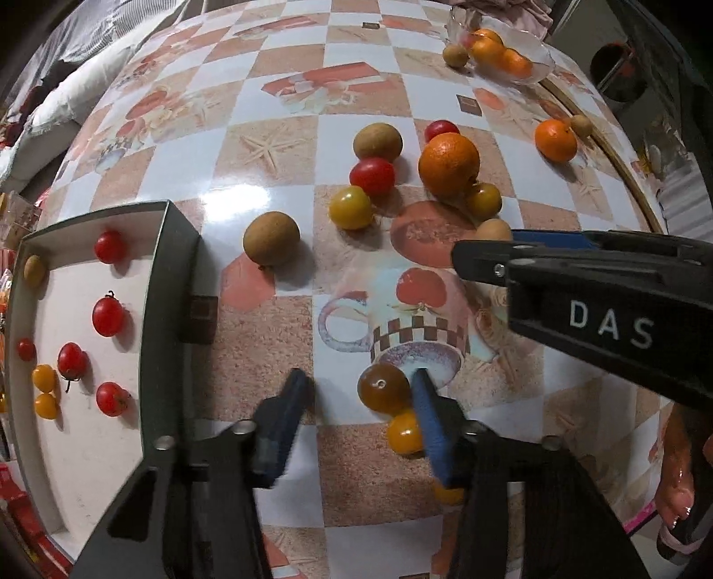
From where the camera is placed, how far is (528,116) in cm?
17.5

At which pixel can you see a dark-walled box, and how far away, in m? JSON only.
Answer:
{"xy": [167, 285], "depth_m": 0.106}

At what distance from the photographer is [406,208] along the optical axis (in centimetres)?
14.5

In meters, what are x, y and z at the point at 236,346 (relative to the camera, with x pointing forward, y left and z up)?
(0.125, 0.061, -0.021)

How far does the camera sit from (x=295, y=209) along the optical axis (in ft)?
0.460

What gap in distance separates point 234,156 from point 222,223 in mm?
50

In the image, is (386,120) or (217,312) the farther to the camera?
(386,120)

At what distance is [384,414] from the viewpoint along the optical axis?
12.5cm

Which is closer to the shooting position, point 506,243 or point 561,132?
point 506,243

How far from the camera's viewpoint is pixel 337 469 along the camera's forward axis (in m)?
0.118

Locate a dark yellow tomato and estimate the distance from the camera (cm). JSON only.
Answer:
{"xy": [384, 386], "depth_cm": 11.1}

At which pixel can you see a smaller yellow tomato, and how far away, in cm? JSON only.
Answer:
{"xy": [404, 431], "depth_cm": 10.9}

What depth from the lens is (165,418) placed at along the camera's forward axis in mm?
98

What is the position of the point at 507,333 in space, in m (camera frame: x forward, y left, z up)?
(0.136, -0.082, -0.016)

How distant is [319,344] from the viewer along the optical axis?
0.129m

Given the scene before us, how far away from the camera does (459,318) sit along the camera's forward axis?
0.135 m

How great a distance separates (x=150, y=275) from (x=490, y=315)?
0.166m

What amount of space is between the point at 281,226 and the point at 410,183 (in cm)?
8.1

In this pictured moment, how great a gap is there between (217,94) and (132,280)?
164 mm

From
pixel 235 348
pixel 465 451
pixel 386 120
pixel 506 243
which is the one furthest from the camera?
pixel 386 120
